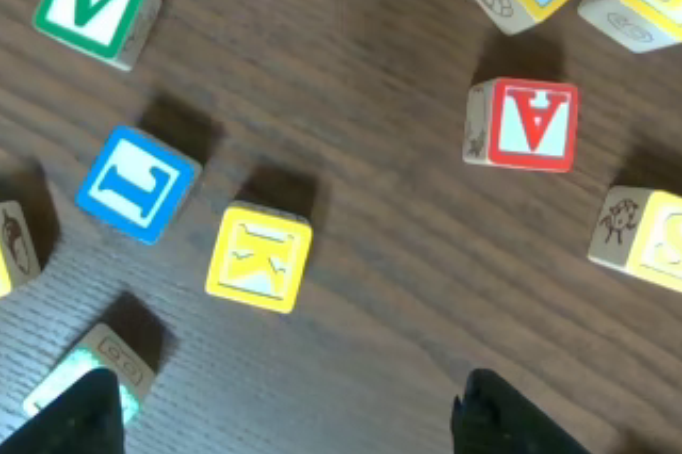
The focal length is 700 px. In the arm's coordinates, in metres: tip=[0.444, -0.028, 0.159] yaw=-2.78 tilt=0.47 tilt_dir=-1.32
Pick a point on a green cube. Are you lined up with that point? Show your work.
Green cube: pixel (101, 1)
Spot straight below the gripper: (259, 270)
Gap right in the picture ≈ -0.052 m
Gap up in the picture ≈ 0.088 m
Picture right, in the arm's axes = (cos(yaw), sin(yaw)) = (cos(-2.78), sin(-2.78)) = (-0.935, -0.354)
Picture up, in the arm's axes = (-sin(yaw), cos(yaw)) = (0.354, -0.935)
Move = gap right × picture right + gap up × picture up = -0.052 × (-0.935, -0.354) + 0.088 × (0.354, -0.935) = (0.080, -0.064) m
Goal = tip + move = (0.444, -0.028) + (0.080, -0.064) = (0.524, -0.092) m
Length of the move = √(0.080² + (-0.064)²) = 0.102 m
Lined up (within 0.02 m)? 0.102 ≥ 0.02, so no
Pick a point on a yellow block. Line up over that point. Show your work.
Yellow block: pixel (263, 246)
Spot straight below the gripper: (259, 270)
Gap right in the picture ≈ 0.002 m
Gap up in the picture ≈ 0.008 m
Picture right, in the arm's axes = (cos(yaw), sin(yaw)) = (cos(-2.78), sin(-2.78)) = (-0.935, -0.354)
Picture up, in the arm's axes = (-sin(yaw), cos(yaw)) = (0.354, -0.935)
Move = gap right × picture right + gap up × picture up = 0.002 × (-0.935, -0.354) + 0.008 × (0.354, -0.935) = (0.001, -0.008) m
Goal = tip + move = (0.444, -0.028) + (0.001, -0.008) = (0.445, -0.036) m
Length of the move = √(0.001² + (-0.008)²) = 0.008 m
Already lined up (within 0.02 m)? 0.008 < 0.02, so yes
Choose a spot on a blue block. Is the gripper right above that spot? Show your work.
Blue block: pixel (143, 175)
Spot straight below the gripper: (259, 270)
Gap right in the picture ≈ -0.037 m
Gap up in the picture ≈ 0.031 m
Picture right, in the arm's axes = (cos(yaw), sin(yaw)) = (cos(-2.78), sin(-2.78)) = (-0.935, -0.354)
Picture up, in the arm's axes = (-sin(yaw), cos(yaw)) = (0.354, -0.935)
Move = gap right × picture right + gap up × picture up = -0.037 × (-0.935, -0.354) + 0.031 × (0.354, -0.935) = (0.046, -0.016) m
Goal = tip + move = (0.444, -0.028) + (0.046, -0.016) = (0.490, -0.044) m
Length of the move = √(0.046² + (-0.016)²) = 0.049 m
Lined up (within 0.02 m)? 0.049 ≥ 0.02, so no
